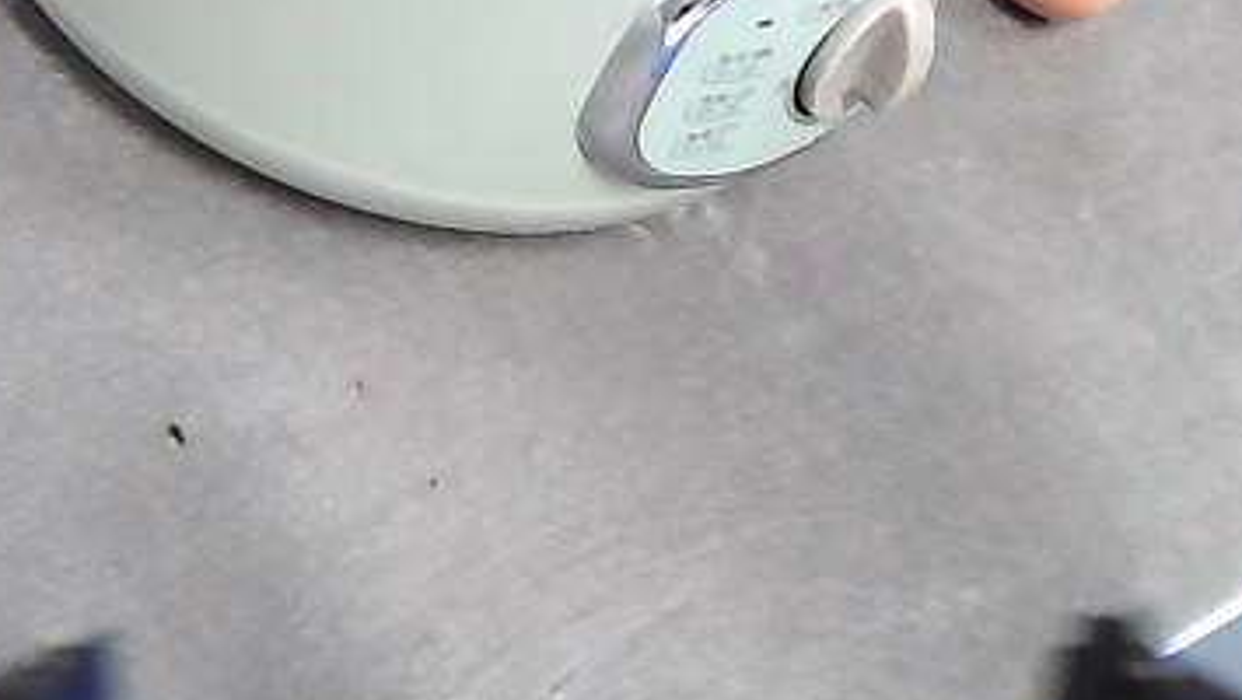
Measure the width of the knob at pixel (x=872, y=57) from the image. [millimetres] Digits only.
35
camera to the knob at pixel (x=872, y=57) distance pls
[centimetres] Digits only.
34.7
